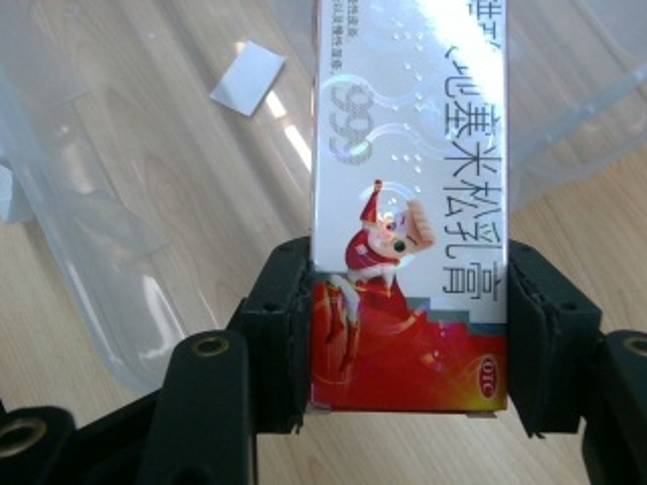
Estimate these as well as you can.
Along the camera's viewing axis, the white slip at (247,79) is 12.1 inches out.
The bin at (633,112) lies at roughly 12.1 inches from the camera.
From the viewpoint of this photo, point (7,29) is 12.5 inches away.
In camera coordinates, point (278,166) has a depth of 11.6 inches.
